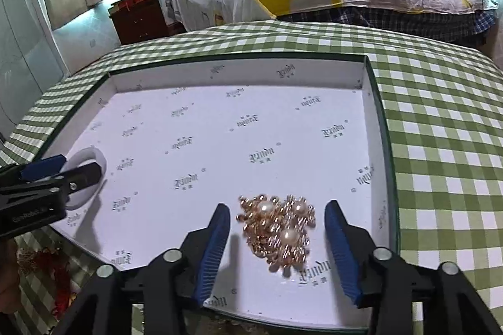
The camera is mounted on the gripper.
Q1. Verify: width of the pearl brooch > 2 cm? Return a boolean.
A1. true

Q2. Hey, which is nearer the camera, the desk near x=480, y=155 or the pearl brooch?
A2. the pearl brooch

